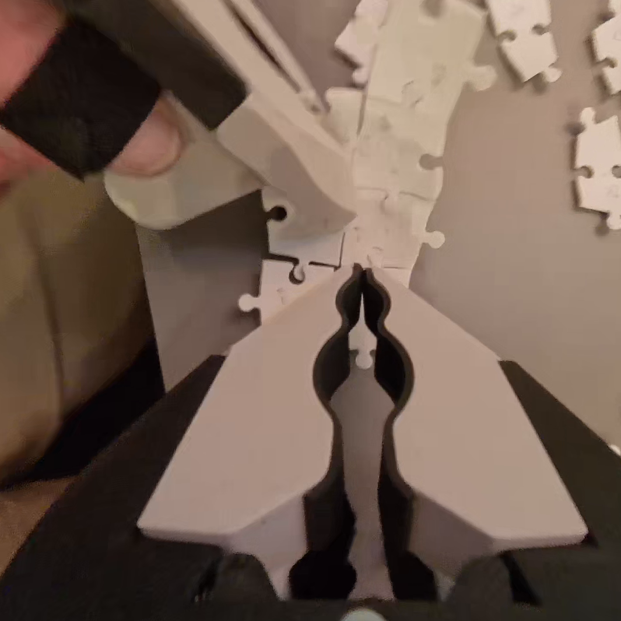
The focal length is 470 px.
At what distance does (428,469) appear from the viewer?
0.071m

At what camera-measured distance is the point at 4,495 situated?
26.4cm

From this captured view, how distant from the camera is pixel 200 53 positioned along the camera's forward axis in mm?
102

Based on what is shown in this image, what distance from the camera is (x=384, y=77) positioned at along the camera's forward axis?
0.420 ft

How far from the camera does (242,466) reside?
2.91 inches

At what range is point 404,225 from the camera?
0.513ft

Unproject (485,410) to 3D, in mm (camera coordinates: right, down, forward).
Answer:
(32, 18, 80)

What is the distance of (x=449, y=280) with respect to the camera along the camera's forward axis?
166mm

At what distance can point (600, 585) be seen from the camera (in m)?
0.054

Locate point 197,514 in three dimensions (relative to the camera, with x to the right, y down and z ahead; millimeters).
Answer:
(-15, 29, 68)

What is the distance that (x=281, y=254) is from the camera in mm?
168

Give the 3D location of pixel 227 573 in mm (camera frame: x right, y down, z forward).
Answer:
(-10, 33, 60)
